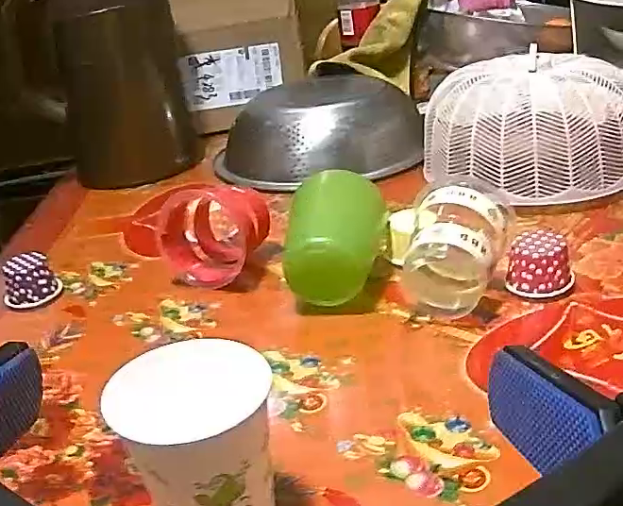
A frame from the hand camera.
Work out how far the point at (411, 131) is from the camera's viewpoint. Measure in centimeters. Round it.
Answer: ~72 centimetres.
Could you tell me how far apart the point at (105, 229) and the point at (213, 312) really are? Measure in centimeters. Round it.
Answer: ~22 centimetres.
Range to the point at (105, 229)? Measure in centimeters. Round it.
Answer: ~66 centimetres.
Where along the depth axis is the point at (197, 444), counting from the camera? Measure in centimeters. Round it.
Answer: ~25 centimetres.
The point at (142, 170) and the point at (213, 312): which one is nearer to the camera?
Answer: The point at (213, 312).
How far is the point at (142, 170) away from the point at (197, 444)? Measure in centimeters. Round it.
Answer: ~56 centimetres.
